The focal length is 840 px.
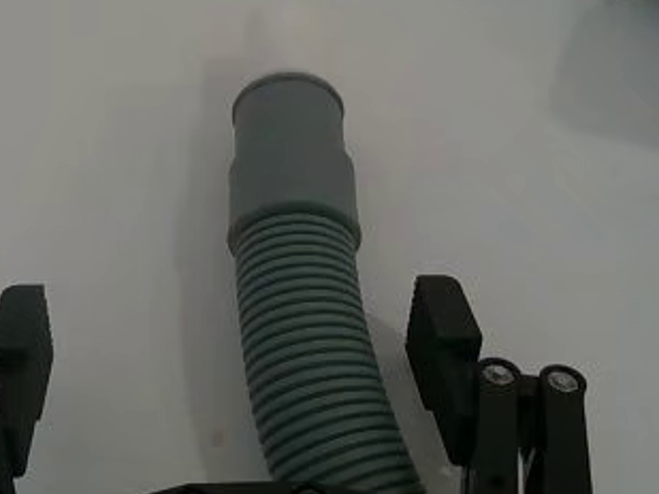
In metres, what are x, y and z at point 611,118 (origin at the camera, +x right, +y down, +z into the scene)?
(0.069, -0.033, 0.221)

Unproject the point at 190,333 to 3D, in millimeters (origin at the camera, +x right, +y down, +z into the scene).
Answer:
(-32, 20, 191)

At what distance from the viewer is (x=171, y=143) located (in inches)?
8.72

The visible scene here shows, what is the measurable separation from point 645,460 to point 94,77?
0.553 feet

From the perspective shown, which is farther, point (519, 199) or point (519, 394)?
point (519, 199)

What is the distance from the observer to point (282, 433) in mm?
146

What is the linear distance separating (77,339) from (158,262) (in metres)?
0.027

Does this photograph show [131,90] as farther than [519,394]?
Yes

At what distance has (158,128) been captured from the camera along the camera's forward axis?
0.736 ft

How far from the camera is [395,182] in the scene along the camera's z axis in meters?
0.211

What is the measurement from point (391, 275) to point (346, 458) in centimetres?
6.1

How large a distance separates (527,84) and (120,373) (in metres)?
0.129

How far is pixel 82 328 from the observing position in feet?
0.633

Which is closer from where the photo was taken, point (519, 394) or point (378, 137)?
point (519, 394)

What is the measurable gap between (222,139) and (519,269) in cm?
8.2

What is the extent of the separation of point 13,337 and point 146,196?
75 millimetres

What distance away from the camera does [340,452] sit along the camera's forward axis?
143 millimetres

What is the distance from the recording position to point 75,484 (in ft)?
0.568

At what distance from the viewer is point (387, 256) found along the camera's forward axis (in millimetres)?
198

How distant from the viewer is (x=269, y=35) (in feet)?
0.790

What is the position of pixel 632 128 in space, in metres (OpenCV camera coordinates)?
(0.074, -0.030, 0.219)
